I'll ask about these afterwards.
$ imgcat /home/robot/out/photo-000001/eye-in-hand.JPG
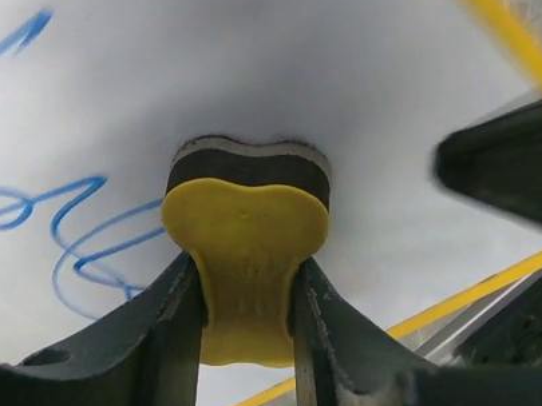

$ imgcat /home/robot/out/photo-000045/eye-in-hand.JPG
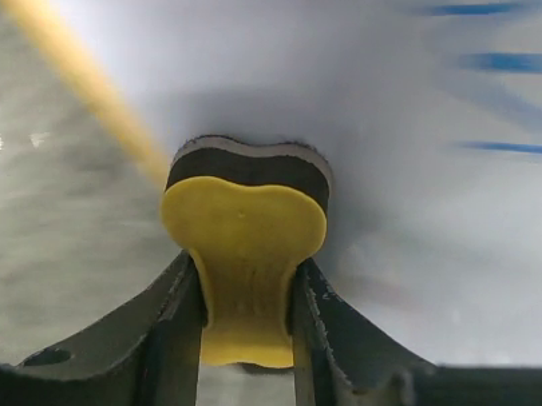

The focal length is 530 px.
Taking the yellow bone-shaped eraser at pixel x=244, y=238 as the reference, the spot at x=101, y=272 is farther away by 5.8 centimeters.
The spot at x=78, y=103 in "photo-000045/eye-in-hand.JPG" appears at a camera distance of 15.5 centimeters.
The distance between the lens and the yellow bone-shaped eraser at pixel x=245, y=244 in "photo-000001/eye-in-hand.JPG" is 12.1 centimeters.
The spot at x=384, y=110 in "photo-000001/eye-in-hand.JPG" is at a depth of 11.8 centimeters.
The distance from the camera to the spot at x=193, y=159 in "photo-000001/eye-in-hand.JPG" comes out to 12.1 centimeters.
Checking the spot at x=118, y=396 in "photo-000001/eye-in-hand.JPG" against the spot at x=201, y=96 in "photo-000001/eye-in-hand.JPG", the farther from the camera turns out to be the spot at x=201, y=96 in "photo-000001/eye-in-hand.JPG".
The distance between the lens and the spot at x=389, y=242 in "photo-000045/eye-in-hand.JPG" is 14.6 centimeters.
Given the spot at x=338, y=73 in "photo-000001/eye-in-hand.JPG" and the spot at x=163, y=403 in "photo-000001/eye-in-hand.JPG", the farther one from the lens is the spot at x=338, y=73 in "photo-000001/eye-in-hand.JPG".
